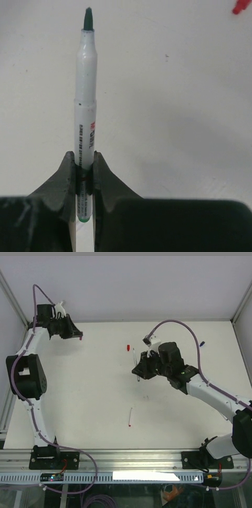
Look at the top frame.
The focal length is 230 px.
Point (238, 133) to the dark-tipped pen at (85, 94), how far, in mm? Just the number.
245
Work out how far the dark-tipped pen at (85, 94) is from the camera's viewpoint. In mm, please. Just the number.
89
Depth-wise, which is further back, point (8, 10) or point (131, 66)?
point (8, 10)
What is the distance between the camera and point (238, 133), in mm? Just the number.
286
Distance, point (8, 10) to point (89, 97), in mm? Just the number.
450
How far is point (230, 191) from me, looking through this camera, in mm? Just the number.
277
